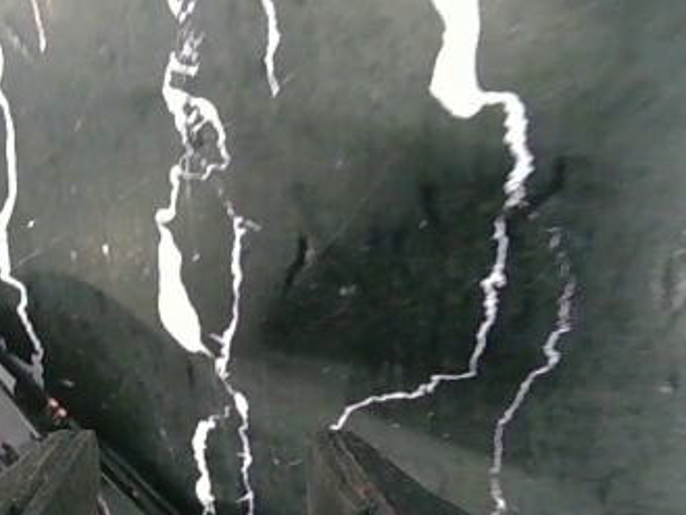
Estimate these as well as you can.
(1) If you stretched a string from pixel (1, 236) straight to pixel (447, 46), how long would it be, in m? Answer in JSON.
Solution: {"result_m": 0.104}
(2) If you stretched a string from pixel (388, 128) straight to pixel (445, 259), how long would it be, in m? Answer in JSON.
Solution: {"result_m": 0.025}
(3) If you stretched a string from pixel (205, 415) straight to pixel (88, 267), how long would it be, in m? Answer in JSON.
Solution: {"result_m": 0.041}
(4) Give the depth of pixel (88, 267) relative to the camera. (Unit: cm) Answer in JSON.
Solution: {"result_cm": 17.2}
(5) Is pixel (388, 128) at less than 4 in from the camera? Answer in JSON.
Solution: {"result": false}
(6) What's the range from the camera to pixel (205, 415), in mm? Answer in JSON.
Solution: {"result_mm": 176}
